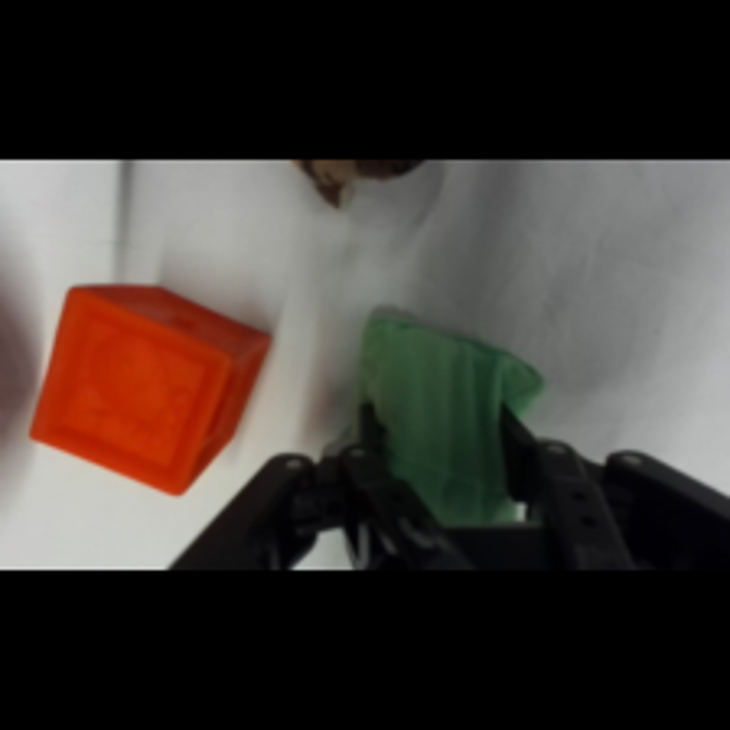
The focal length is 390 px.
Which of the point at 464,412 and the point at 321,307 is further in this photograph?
the point at 321,307

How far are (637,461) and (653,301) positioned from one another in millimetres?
88

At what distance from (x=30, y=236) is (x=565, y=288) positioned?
0.224 meters

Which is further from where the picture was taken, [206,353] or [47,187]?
[47,187]

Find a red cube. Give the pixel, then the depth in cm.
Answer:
[148,389], 12.7 cm

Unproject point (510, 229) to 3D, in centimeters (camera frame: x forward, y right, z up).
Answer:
(16.0, 5.8, 5.7)

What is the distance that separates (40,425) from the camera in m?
0.129

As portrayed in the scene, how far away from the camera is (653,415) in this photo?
0.570 ft

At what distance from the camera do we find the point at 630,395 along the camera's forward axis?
0.565ft

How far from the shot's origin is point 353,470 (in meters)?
0.105

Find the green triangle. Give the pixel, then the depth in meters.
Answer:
(444,425), 0.139 meters

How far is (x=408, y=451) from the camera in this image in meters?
0.138

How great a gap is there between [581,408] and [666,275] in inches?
2.52

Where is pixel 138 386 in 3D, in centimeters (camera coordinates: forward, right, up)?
(12.7, -7.3, -0.5)

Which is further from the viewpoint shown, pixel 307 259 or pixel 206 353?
pixel 307 259

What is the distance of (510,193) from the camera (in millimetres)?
157

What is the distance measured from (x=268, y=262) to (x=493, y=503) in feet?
0.417

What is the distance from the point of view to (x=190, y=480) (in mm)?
134

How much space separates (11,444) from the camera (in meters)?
0.184
